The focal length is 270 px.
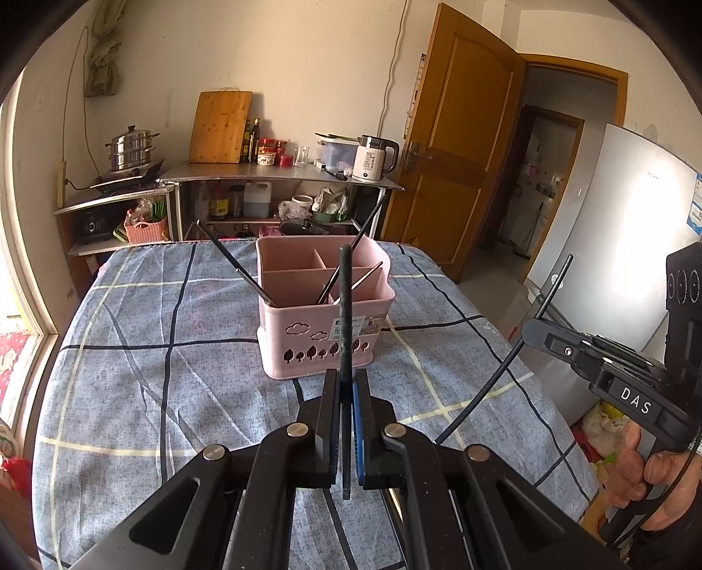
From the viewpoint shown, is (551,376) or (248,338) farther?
(551,376)

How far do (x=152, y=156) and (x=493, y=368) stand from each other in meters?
1.835

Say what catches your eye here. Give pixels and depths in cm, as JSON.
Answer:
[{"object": "pink plastic utensil caddy", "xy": [324, 316], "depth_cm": 27.9}]

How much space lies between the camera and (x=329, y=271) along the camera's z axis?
302 millimetres

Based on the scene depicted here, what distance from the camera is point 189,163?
1158 millimetres

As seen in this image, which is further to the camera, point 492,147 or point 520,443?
point 492,147

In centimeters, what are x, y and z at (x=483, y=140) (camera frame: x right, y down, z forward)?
(86.7, -106.1, 131.7)

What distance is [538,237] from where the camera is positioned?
3155 mm

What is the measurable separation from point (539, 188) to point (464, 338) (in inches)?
150.51

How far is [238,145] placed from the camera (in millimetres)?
1210

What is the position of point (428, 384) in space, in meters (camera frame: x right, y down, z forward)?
(0.109, 0.105, 0.346)

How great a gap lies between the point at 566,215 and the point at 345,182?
2.326 metres

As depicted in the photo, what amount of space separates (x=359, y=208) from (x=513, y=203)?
2527 mm

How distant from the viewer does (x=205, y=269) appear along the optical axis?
45.3cm

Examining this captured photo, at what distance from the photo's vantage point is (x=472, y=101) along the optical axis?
112.3cm

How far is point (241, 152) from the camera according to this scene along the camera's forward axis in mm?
1259

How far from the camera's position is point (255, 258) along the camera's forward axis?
502 millimetres

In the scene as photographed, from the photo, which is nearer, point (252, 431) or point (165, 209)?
point (252, 431)
